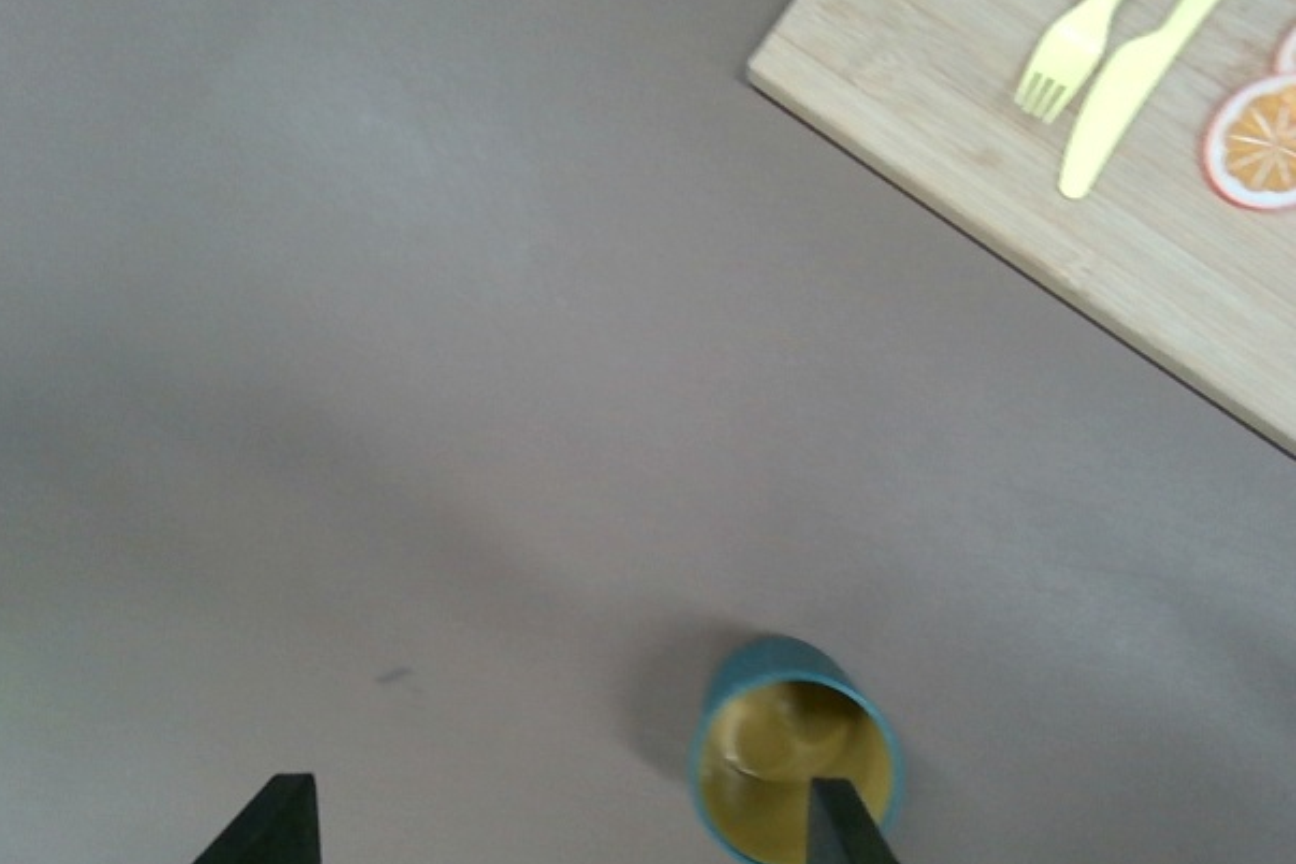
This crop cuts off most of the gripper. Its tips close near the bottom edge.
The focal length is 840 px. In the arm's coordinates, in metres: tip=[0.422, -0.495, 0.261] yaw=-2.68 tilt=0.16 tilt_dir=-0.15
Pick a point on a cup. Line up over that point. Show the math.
Cup: pixel (792, 772)
Where the gripper would land: (664, 631)
Error right in the image ~ 0.063 m
Error up in the image ~ -0.071 m
Image right, in the arm's axes = (cos(yaw), sin(yaw)) = (cos(-2.68), sin(-2.68)) = (-0.895, -0.445)
Image up, in the arm's axes = (-sin(yaw), cos(yaw)) = (0.445, -0.895)
Move = error right * image right + error up * image up = 0.063 * (-0.895, -0.445) + (-0.071) * (0.445, -0.895) = (-0.088, 0.036) m
Goal = tip + move = (0.422, -0.495) + (-0.088, 0.036) = (0.334, -0.459) m
Distance to move = sqrt((-0.088)**2 + 0.036**2) = 0.095 m
Lined up to begin with (within 0.02 m)? 0.095 >= 0.02, so no
